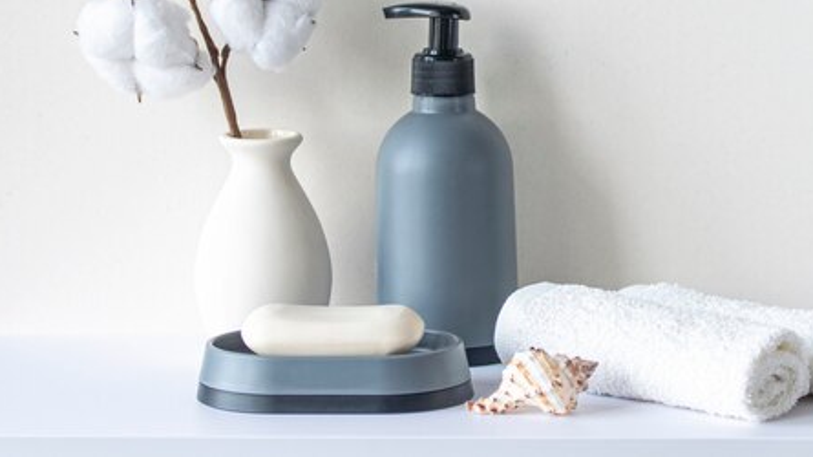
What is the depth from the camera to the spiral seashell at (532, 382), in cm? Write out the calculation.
Edges: (467, 407), (597, 363)
Real size across the view: about 6.6 cm
Apparent size = sqrt((597 - 467)^2 + (407 - 363)^2) = 137 px
Focal length: about 2400 px
Distance from the camera = focal length * real size / apparent size = 2400 * 6.6 / 137 = 115.6 cm
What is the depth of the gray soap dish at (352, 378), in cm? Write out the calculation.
Edges: (198, 374), (471, 371)
Real size across the view: about 13.1 cm
Apparent size = sqrt((471 - 198)^2 + (374 - 371)^2) = 273 px
Distance from the camera = focal length * real size / apparent size = 2400 * 13.1 / 273 = 115.2 cm
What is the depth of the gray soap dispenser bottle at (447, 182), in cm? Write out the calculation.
Edges: (469, 14), (469, 362)
Real size across the view: about 18.4 cm
Apparent size = 362 - 14 = 348 px
Distance from the camera = focal length * real size / apparent size = 2400 * 18.4 / 348 = 126.9 cm
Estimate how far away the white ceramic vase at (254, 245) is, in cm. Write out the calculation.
Edges: (229, 134), (229, 331)
Real size across the view: about 10.5 cm
Apparent size = 331 - 134 = 197 px
Distance from the camera = focal length * real size / apparent size = 2400 * 10.5 / 197 = 127.9 cm
